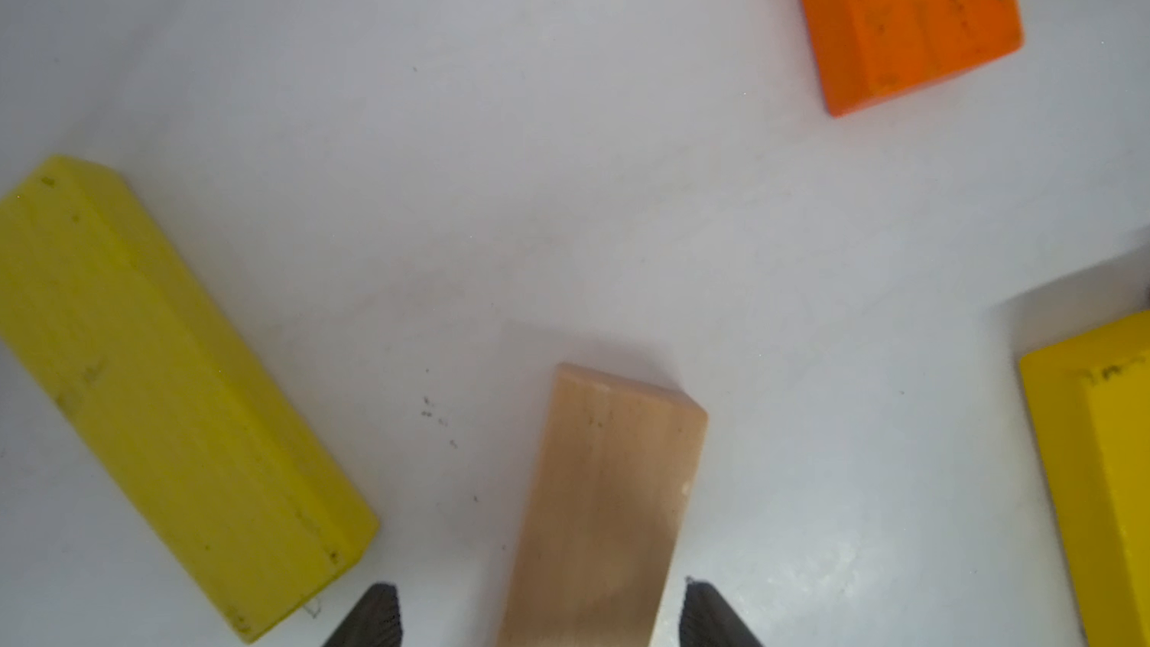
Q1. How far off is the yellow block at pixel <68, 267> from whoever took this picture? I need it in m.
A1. The camera is 0.092 m from the yellow block at pixel <68, 267>.

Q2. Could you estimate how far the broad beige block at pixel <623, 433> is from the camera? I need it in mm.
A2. 95 mm, roughly.

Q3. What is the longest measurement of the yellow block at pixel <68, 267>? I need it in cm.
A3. 8.6 cm or so.

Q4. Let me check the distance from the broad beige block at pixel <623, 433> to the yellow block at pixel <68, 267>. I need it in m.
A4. My estimate is 0.104 m.

